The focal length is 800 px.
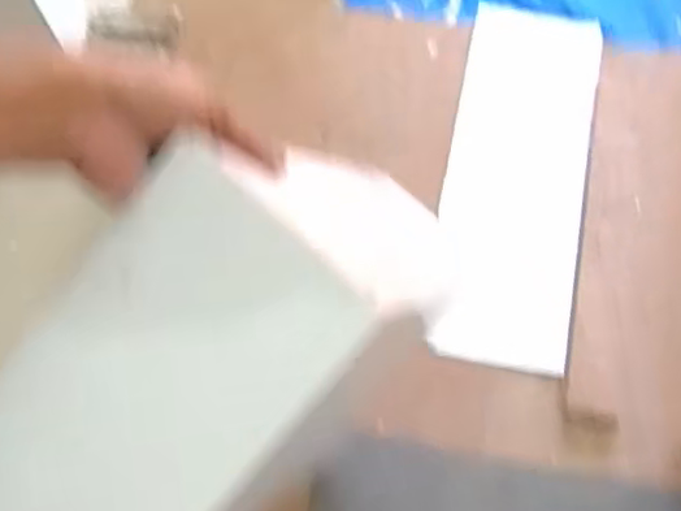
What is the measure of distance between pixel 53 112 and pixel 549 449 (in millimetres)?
685

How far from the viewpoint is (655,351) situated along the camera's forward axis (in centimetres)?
93.2

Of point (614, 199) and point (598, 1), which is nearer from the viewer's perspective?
point (614, 199)

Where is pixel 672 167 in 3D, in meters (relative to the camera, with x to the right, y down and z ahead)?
(0.424, -0.113, 1.006)

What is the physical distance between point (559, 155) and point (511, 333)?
0.799 feet

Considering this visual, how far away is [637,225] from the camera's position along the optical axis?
0.986 metres

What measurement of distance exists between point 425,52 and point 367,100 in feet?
0.336

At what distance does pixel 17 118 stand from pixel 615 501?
738 millimetres

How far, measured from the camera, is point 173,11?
49.71 inches

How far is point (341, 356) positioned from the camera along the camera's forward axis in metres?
0.407

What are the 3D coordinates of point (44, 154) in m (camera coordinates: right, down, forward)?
(-0.146, -0.050, 0.411)

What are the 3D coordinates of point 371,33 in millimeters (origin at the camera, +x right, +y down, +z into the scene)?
(44, -313, 1143)

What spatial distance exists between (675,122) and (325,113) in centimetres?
46.2

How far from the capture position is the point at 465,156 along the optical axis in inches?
40.87

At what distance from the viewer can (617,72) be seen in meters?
1.024

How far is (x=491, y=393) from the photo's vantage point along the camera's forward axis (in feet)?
3.029

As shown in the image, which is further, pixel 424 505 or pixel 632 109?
pixel 632 109

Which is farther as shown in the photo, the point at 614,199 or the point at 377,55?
the point at 377,55

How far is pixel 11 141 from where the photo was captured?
1.296 feet

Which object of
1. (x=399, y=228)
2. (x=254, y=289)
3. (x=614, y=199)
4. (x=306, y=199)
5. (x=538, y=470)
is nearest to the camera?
(x=254, y=289)

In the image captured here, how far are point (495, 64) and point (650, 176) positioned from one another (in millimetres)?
247

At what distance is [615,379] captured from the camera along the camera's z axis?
0.909 metres

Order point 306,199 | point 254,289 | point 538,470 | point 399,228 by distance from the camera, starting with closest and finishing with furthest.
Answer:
point 254,289 < point 306,199 < point 399,228 < point 538,470
